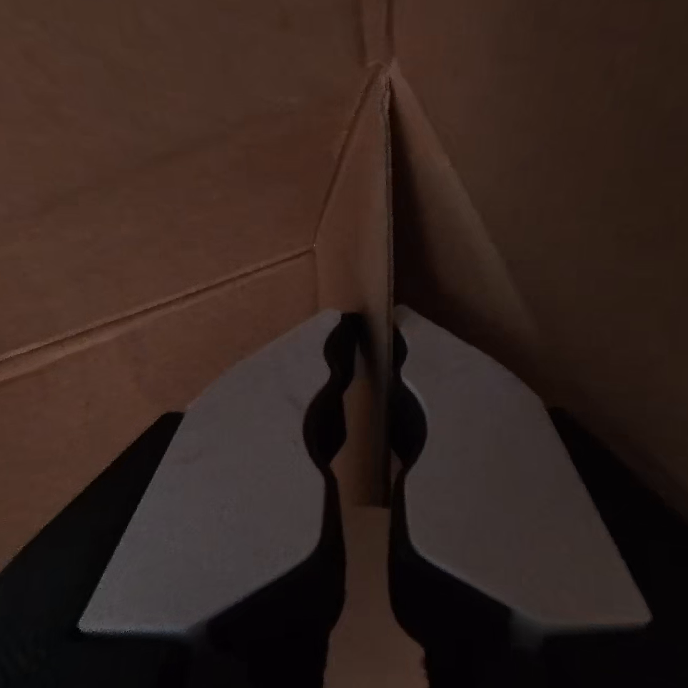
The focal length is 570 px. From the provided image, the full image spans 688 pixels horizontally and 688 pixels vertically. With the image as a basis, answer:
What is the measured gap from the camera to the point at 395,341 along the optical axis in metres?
0.12

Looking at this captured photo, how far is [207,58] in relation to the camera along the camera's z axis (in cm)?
10.5

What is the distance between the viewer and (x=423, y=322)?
0.12 meters

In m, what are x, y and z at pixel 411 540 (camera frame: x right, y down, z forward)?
(0.009, 0.025, 0.073)

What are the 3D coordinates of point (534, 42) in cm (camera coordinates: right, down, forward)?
(2.5, -3.9, 7.5)

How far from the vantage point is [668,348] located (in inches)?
2.83

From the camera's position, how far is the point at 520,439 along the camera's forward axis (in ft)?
0.29

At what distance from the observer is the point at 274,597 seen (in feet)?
0.22

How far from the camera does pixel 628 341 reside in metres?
0.08

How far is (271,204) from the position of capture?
0.16m

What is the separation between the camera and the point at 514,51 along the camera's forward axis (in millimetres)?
79
